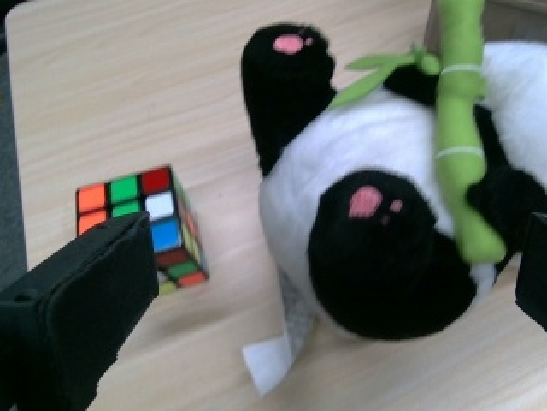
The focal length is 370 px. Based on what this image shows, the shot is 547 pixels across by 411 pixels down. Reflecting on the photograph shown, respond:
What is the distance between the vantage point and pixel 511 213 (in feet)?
0.44

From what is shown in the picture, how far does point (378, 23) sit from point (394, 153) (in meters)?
0.26

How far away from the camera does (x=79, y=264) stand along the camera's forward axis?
65 mm

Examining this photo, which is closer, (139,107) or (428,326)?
(428,326)

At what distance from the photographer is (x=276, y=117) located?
0.19m

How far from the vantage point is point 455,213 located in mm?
143

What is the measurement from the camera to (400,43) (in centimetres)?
34.7

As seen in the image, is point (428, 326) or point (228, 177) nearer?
point (428, 326)

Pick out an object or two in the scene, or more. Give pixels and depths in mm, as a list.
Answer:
- glossy puzzle cube (168, 235): 202 mm
- panda (417, 213): 118 mm
- green felt bamboo stalk (462, 146): 146 mm

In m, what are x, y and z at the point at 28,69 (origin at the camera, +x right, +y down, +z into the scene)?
(-0.232, -0.129, 0.370)

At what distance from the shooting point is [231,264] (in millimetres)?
252

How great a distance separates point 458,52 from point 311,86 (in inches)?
2.67

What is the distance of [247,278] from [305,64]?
13.8 cm

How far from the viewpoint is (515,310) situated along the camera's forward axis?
8.59 inches

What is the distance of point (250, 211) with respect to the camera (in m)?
0.27

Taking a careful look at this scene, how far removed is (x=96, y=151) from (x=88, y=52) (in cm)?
12.9

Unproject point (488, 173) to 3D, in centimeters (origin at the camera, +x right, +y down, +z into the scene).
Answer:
(8.5, -1.3, 14.1)
